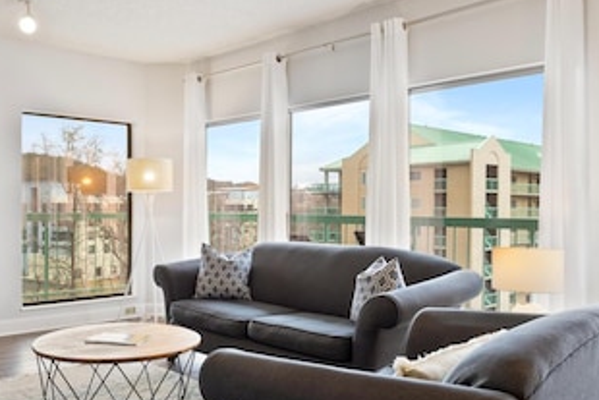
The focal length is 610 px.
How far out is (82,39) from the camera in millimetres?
5266

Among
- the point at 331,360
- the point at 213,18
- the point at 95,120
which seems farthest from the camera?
the point at 95,120

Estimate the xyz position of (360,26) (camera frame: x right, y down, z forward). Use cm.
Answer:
(46, -134, 474)

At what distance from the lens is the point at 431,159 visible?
14.5 ft

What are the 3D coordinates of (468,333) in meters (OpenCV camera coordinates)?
(0.63, 0.50, 2.37)

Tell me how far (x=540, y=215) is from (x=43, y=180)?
4.25 m

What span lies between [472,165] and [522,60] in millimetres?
755

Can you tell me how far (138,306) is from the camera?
239 inches

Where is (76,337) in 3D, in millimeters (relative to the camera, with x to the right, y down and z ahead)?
(-1151, 705, 3041)

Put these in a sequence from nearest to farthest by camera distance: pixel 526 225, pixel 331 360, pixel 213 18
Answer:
pixel 331 360 → pixel 526 225 → pixel 213 18

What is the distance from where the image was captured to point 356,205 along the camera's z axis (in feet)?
16.2

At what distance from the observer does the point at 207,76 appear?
600 cm

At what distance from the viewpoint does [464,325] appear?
2.38 meters

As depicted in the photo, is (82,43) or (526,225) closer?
(526,225)

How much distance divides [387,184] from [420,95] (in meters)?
0.69

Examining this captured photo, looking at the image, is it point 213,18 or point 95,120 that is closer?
point 213,18

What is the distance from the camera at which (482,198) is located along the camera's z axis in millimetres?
4192

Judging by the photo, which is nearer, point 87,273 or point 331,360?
point 331,360

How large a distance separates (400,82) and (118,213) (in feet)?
10.8

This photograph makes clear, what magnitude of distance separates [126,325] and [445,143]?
248cm

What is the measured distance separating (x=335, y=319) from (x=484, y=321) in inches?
59.7

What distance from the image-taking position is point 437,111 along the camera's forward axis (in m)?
4.41

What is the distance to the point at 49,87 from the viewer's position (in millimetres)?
5495
